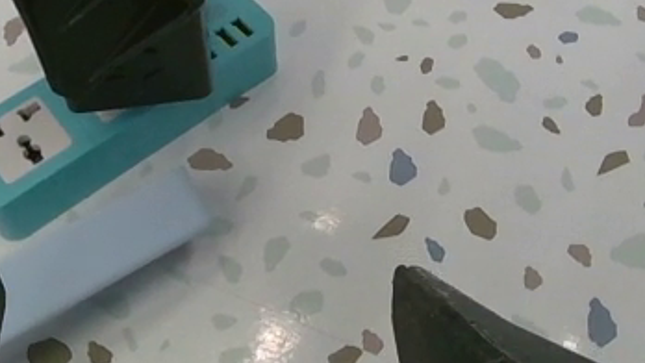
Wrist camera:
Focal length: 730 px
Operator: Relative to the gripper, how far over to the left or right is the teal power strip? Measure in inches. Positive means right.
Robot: -3.2
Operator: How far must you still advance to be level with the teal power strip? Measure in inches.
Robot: 5.2
